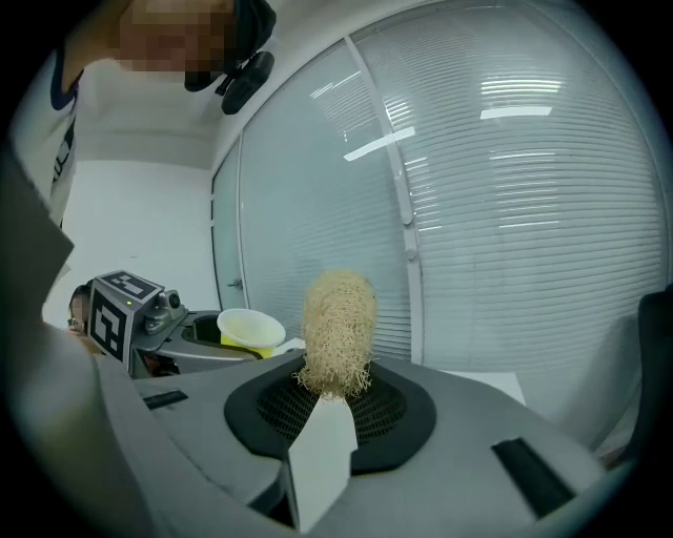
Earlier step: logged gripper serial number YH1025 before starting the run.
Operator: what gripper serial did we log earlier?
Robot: The logged gripper serial number was YH1025.
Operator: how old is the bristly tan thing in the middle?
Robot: Can't tell from a photo.
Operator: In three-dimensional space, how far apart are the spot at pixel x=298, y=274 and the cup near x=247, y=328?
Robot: 0.536 meters
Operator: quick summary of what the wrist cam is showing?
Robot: A fisheye view of a tan, bristly brush-like object with a pale handle over a grey surface, with a yellow and white container, a device with black and white markers and a glass wall with blinds behind.
